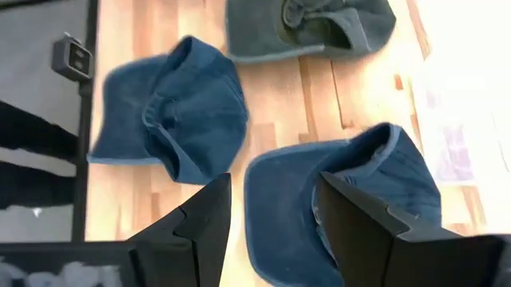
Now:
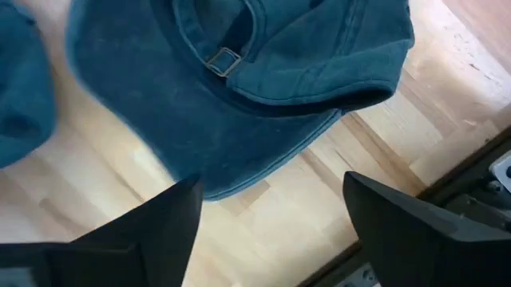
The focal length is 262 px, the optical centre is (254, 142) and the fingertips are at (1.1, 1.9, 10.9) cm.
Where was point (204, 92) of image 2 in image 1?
[300, 220]
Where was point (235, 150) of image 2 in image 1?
[298, 266]
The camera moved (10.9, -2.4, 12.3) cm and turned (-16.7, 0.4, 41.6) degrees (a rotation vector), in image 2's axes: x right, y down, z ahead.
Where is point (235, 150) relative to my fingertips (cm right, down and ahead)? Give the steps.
Same point in image 1: (298, 266)
Lens distortion: small
Without the rotation = (298, 266) rotated by (16.7, -0.4, -41.6) degrees = (334, 134)
Disparity in x = 334 - 235 = 99 px
Pixels from centre = 334 - 254 = 80 px
Depth = (focal length * move right - pixels from centre * move ahead) / disparity = (262 * 10.9 - 80 * 12.3) / 99 = (2855.8 - 984) / 99 = 1871.8 / 99 = 18.9 cm
Right of the camera = (x - centre x) * depth / focal length = (235 - 254) * 18.9 / 262 = -1.4 cm
Down from the camera = (y - centre y) * depth / focal length = (150 - 142) * 18.9 / 262 = 0.6 cm
Offset = (right, down, depth) - fingertips = (-1.4, 0.6, 18.9) - (1.1, 1.9, 10.9) = (-2.5, -1.3, 8.0) cm
Between the fingers? no
